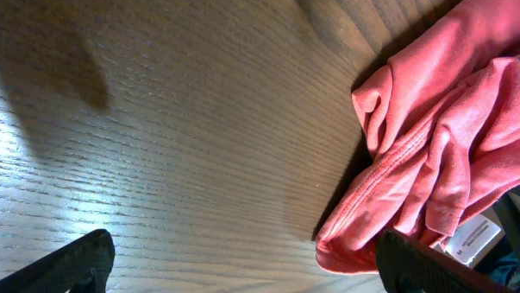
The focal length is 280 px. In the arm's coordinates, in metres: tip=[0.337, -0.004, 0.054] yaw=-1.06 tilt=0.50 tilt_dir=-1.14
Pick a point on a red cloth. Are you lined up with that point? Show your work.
Red cloth: pixel (436, 102)
Spot straight below the gripper: (183, 154)
Error right in the picture ≈ 0.180 m
Error up in the picture ≈ 0.008 m
Picture right, in the arm's axes = (cos(yaw), sin(yaw)) = (cos(-1.06), sin(-1.06)) = (0.489, -0.872)
Picture up, in the arm's axes = (-sin(yaw), cos(yaw)) = (0.872, 0.489)
Move = error right * picture right + error up * picture up = 0.180 * (0.489, -0.872) + 0.008 * (0.872, 0.489) = (0.095, -0.153) m
Target = tip + move = (0.337, -0.004) + (0.095, -0.153) = (0.432, -0.157) m
Length of the move = sqrt(0.095^2 + (-0.153)^2) = 0.180 m
Lined up (within 0.02 m)? 0.180 >= 0.02, so no
